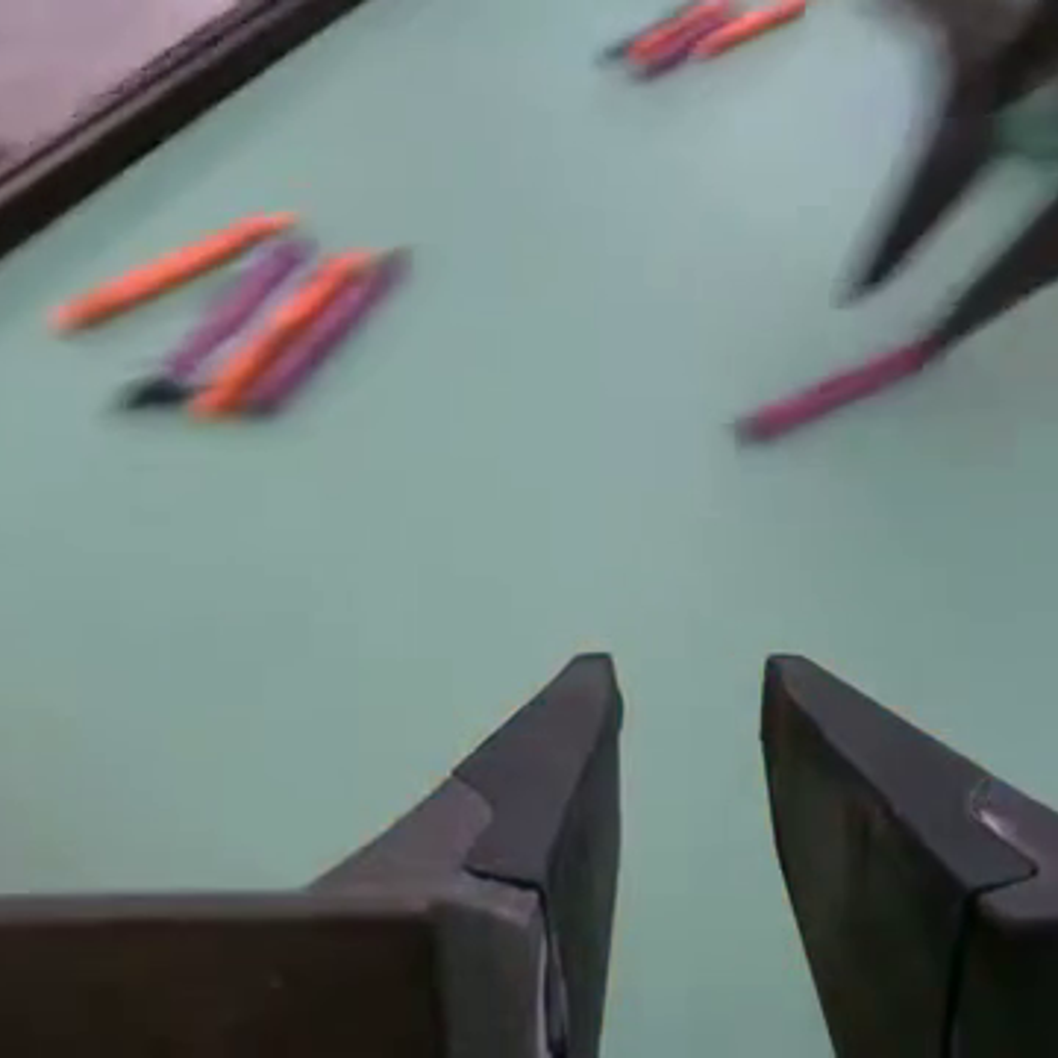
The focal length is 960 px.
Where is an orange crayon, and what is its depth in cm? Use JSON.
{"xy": [186, 263], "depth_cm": 36.0}
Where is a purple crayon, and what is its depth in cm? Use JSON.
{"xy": [362, 295], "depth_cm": 35.7}
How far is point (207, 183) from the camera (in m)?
0.399
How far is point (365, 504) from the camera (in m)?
0.296
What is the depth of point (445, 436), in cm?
31.5
